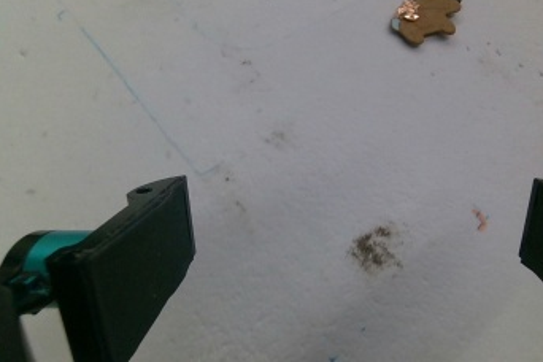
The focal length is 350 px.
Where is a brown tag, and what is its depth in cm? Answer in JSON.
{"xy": [424, 13], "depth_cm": 23.3}
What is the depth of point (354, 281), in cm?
15.0
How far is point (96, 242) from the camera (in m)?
0.061
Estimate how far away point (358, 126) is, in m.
0.189
